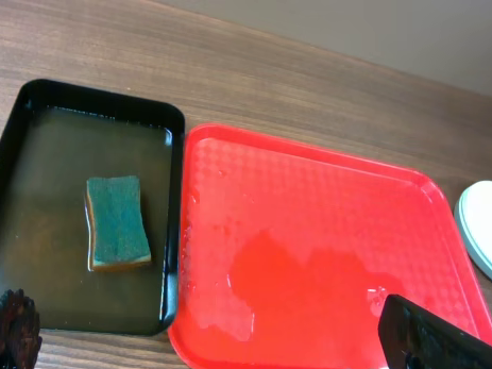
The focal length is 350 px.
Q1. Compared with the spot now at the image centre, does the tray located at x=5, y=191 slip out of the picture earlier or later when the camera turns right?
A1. earlier

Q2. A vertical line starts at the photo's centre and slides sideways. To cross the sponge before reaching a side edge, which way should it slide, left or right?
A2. left

